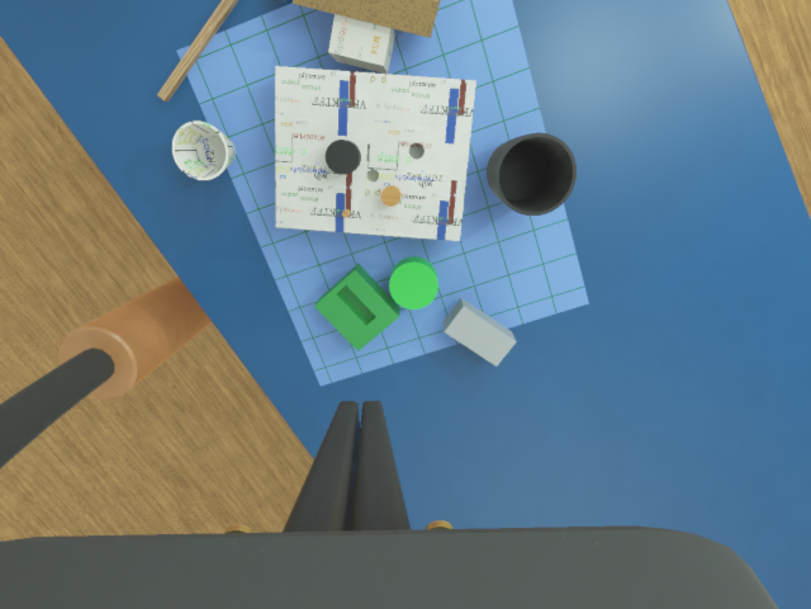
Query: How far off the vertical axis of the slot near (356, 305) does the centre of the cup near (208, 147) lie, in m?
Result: approx. 0.209m
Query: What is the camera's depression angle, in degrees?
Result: approx. 73°
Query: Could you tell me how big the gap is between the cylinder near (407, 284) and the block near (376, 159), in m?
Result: approx. 0.031m
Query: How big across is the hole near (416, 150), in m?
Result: approx. 0.014m
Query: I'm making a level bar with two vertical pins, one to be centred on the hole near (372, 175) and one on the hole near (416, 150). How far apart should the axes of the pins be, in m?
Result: approx. 0.045m
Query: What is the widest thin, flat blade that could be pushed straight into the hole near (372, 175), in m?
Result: approx. 0.012m
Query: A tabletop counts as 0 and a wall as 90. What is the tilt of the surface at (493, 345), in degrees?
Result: approx. 0°
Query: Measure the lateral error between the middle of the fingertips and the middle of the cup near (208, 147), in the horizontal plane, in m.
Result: approx. 0.204m
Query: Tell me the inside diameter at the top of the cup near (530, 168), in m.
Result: approx. 0.063m
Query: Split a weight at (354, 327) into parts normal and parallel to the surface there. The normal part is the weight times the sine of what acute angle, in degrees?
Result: approx. 90°
